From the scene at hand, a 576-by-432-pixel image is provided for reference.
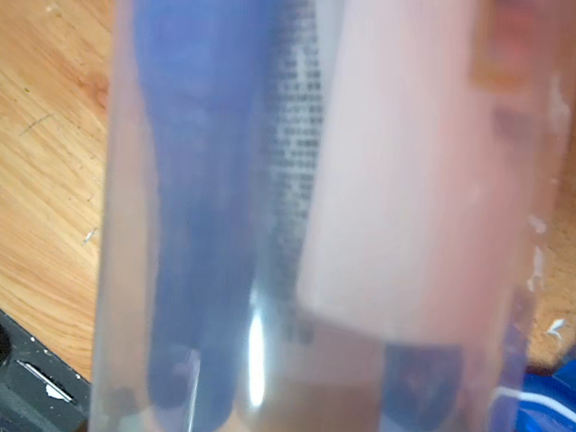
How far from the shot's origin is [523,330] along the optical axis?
143mm

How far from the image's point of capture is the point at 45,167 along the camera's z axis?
0.155 meters

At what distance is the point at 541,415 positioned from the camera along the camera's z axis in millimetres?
151

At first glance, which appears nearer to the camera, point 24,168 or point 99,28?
point 99,28

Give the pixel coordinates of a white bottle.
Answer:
(413, 107)

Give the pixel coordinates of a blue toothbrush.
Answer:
[203,77]

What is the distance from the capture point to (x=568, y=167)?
11.9 centimetres

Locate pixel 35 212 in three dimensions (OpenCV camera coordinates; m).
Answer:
(-0.103, -0.002, 0.165)

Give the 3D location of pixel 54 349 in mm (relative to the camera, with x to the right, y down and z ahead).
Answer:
(-109, 57, 194)

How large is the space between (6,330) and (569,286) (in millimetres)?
240

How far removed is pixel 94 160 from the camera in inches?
5.89

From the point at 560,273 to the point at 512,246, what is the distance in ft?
0.064

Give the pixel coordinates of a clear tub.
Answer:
(445,212)

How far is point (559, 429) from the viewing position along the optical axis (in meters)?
0.151

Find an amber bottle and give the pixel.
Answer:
[315, 422]

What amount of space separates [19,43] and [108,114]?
3.8 centimetres

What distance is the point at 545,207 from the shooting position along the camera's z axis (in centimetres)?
12.5

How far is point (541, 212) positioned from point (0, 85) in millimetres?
193

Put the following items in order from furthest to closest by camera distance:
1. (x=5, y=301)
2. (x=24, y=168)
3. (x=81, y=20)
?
(x=5, y=301), (x=24, y=168), (x=81, y=20)

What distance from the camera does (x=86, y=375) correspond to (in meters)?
0.197
